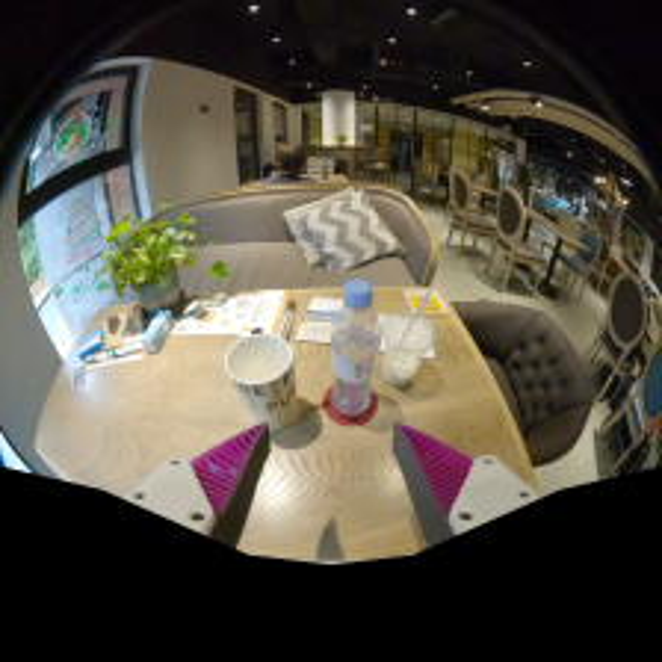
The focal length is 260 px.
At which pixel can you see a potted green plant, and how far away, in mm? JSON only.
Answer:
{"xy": [143, 261], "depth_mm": 454}

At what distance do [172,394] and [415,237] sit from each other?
117.6 cm

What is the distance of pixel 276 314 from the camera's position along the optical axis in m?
0.510

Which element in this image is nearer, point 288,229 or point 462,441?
point 462,441

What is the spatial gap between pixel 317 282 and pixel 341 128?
4388mm

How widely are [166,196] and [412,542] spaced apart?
7.951ft

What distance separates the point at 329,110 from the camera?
11.474 feet

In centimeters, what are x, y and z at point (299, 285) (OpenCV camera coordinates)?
(-14.7, -20.0, 114.3)

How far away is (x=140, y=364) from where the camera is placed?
461mm

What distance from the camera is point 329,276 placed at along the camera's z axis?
1172 millimetres

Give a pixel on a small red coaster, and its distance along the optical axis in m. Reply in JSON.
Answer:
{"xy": [353, 418], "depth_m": 0.394}

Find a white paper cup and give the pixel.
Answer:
(261,373)

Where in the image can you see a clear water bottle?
(356,347)

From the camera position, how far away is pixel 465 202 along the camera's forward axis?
7.371 ft

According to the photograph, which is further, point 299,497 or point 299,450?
point 299,450

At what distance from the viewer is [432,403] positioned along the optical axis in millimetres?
412

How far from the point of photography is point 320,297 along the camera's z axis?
2.117 ft

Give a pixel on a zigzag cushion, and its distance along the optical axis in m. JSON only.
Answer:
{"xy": [341, 229], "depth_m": 1.191}

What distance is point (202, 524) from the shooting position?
0.180ft

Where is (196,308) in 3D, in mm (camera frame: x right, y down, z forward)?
(-360, -55, 616)

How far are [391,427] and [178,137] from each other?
2.602 metres

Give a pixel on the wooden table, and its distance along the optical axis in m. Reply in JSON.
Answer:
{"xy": [178, 415], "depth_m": 0.379}

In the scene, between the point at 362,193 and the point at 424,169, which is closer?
the point at 362,193
